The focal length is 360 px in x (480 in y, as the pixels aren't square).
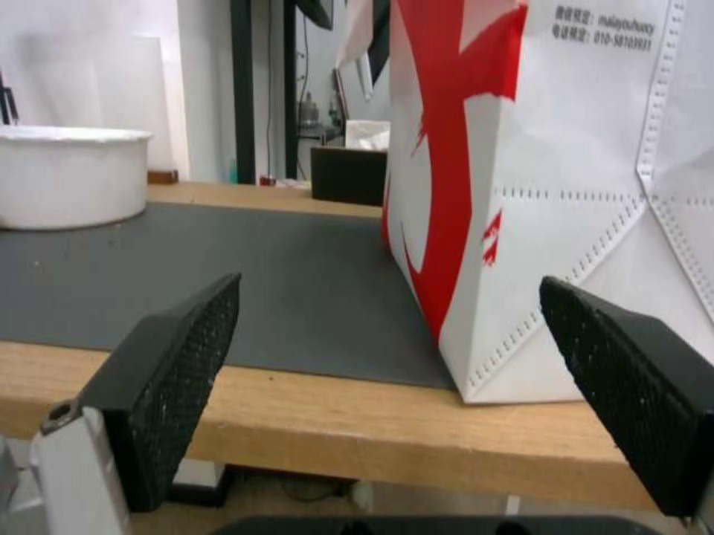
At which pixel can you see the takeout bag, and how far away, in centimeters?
[557, 224], 19.0 centimeters

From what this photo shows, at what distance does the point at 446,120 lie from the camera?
0.22 metres

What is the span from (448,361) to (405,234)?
0.10 meters

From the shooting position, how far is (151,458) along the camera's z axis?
0.07 meters

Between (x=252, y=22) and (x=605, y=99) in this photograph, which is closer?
(x=605, y=99)

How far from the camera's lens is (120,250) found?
0.42 meters

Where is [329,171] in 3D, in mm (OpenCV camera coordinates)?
(-56, -145, 709)

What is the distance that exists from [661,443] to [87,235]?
0.57m

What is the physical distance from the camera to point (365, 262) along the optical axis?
0.42m

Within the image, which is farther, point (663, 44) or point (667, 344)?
point (663, 44)

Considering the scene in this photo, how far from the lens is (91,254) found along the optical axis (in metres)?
0.41

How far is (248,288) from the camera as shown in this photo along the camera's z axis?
348 mm

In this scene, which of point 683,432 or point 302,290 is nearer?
point 683,432

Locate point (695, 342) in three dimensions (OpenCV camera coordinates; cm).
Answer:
(20.4, 3.3, 21.8)

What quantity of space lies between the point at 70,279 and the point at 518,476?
39.9cm

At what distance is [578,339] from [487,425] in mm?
110

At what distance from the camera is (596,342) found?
9.4cm

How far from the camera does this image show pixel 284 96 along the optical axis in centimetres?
141.3
